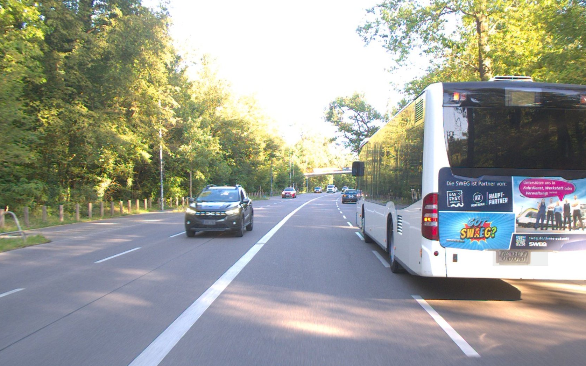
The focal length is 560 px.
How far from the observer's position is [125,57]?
31776 millimetres

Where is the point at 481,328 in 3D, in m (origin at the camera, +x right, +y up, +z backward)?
(2.17, -1.60, -6.43)

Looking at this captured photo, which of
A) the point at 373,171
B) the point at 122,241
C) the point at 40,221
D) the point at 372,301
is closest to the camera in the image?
the point at 372,301

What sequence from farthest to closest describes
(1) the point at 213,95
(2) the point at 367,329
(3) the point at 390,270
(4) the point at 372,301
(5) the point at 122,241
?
(1) the point at 213,95 > (5) the point at 122,241 > (3) the point at 390,270 > (4) the point at 372,301 > (2) the point at 367,329

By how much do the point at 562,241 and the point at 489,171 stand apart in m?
1.17

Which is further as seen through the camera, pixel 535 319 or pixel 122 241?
pixel 122 241

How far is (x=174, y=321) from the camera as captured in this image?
6.80 metres

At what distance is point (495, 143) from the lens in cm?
652

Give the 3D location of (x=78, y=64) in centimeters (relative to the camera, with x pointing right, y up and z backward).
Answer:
(-1078, 567, -2890)

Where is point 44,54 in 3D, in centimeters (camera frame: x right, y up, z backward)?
(-1339, 660, -3104)

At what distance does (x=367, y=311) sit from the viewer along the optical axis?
7.27 m

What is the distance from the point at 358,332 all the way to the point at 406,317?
3.54 ft

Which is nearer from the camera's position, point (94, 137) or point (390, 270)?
point (390, 270)

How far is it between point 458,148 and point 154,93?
32.1 m

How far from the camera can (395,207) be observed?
33.7 ft

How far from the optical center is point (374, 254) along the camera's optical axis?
1374cm

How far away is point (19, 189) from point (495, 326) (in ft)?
87.8

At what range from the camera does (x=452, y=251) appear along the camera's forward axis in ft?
21.5

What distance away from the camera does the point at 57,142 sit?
30880 mm

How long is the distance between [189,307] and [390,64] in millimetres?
26354

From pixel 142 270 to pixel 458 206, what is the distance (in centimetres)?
675

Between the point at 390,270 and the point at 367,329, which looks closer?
the point at 367,329

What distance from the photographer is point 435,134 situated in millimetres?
6970
